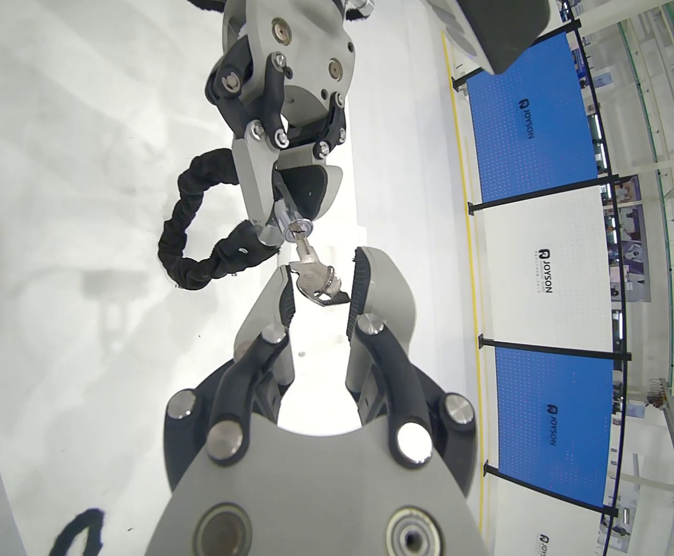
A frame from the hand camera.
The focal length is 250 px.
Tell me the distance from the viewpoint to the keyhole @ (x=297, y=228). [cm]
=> 15cm.
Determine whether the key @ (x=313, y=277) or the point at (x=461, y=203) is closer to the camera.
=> The key @ (x=313, y=277).
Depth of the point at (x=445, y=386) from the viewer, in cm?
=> 210cm.
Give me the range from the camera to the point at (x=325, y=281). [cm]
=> 13cm.
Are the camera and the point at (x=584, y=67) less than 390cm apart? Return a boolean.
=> True
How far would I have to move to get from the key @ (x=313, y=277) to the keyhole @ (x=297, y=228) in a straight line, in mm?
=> 34mm.
